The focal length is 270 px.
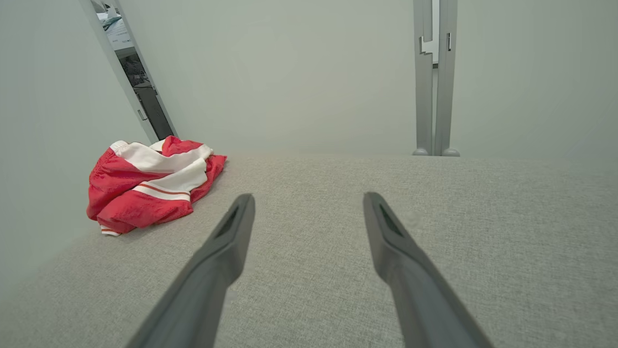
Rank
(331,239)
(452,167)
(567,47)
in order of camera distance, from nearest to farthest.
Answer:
(331,239)
(452,167)
(567,47)

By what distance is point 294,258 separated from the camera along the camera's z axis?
27.2cm

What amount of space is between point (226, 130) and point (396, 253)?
101.4 centimetres

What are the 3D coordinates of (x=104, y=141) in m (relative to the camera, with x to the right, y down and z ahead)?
(-0.608, -0.096, 0.782)

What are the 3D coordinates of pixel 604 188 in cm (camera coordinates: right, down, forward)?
(30.5, 1.5, 27.8)

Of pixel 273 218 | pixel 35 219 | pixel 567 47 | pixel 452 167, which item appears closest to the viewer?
pixel 273 218

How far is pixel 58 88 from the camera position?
680 mm

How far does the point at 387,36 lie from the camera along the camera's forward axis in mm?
622

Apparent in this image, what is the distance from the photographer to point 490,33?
53.7 cm

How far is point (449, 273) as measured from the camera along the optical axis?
0.732ft

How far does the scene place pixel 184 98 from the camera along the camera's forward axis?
1037 millimetres

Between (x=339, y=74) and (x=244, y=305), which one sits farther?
(x=339, y=74)

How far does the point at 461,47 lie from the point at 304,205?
0.49m

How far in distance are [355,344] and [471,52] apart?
0.61m

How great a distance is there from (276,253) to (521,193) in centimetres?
26.8

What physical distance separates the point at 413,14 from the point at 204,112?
76.8cm

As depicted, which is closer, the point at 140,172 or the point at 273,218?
the point at 273,218

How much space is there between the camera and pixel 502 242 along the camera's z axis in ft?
0.78

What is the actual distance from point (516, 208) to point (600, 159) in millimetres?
475

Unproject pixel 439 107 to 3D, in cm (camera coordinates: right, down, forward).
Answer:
(30.5, -15.5, 64.8)

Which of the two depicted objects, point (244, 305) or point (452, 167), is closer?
point (244, 305)

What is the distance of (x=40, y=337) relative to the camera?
27.0 cm

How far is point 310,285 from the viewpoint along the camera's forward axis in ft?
0.79
